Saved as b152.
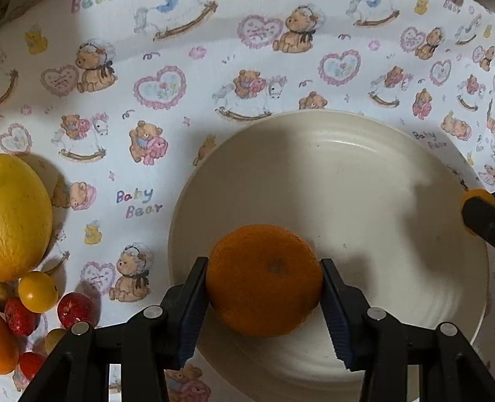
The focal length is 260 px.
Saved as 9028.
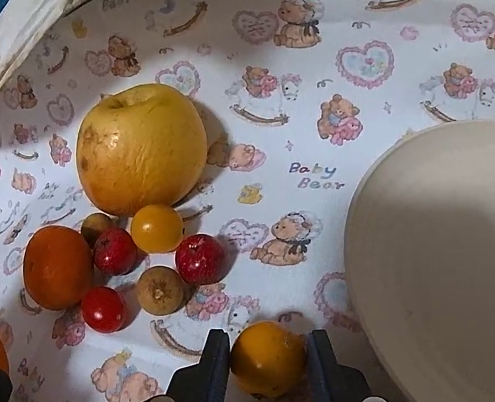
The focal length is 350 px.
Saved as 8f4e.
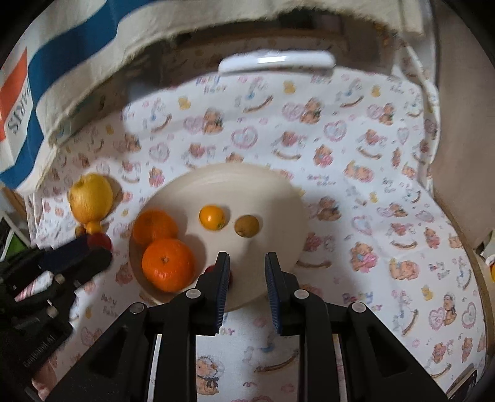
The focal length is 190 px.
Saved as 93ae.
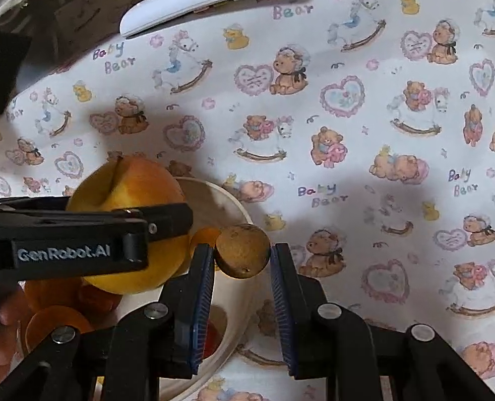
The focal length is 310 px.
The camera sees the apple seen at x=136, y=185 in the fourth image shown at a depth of 16.7 centimeters.
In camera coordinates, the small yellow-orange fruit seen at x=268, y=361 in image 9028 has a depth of 10.4 centimeters.
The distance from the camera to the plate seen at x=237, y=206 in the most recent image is 20.7 centimeters.
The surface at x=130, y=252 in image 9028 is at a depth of 18.6 centimeters.
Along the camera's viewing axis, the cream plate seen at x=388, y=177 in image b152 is 16.5 centimeters out.
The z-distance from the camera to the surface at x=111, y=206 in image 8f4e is 26.5 centimeters.
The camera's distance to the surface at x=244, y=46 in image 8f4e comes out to 24.1 centimeters.
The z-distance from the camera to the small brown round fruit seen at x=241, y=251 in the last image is 11.5 centimeters.
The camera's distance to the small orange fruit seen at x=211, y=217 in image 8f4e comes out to 18.9 centimeters.
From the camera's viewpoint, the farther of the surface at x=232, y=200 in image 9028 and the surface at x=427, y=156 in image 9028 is the surface at x=232, y=200 in image 9028.
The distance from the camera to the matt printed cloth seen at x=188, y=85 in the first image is 15.7 centimeters.
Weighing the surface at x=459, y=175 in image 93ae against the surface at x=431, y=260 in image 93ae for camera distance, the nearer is the surface at x=431, y=260 in image 93ae.
